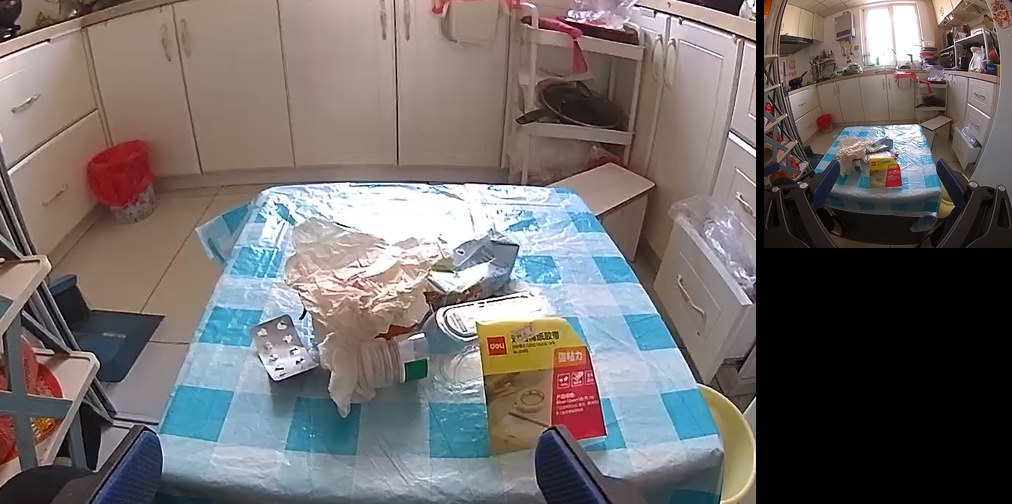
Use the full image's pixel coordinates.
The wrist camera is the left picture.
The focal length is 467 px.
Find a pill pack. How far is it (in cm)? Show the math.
Pixel: (283, 349)
Endpoints: (259, 360), (301, 337)
Apparent span = √((301 - 259)² + (360 - 337)²) = 48 px
Physical span ≈ 4.7 cm
Distance from the camera = focal length · physical span / apparent span = 467 · 4.7 / 48 = 45.7 cm
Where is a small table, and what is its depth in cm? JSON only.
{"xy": [274, 450], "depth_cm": 34.8}
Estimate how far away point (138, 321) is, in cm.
113.5
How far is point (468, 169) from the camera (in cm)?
158.0
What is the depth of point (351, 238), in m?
0.47
